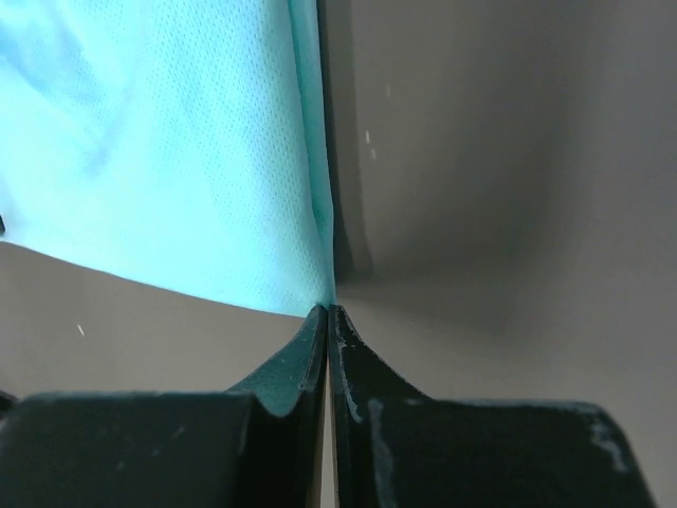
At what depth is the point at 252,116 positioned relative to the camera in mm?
125

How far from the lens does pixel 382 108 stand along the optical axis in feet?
0.399

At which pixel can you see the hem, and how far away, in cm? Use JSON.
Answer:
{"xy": [306, 295], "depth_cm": 15.4}

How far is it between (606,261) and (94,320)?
0.271m

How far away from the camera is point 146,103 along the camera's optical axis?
139mm

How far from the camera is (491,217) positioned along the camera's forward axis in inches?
4.81

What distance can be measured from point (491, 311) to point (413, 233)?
1.43 inches

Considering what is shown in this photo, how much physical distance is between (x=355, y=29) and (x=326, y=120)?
2.7 centimetres

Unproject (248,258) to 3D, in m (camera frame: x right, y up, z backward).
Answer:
(-0.034, 0.000, -0.154)

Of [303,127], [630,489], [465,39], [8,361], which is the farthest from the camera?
[8,361]

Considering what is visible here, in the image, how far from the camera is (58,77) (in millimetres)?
154

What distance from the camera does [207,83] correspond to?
127mm

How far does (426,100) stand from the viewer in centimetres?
11.5

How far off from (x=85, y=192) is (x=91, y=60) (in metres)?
0.058

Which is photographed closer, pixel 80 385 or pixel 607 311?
pixel 607 311

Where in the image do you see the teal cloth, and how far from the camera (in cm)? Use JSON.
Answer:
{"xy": [181, 159], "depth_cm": 14.6}

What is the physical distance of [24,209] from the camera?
0.682ft

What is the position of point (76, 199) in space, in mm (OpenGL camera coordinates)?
(-118, 26, -184)

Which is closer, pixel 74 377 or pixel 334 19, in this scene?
pixel 334 19
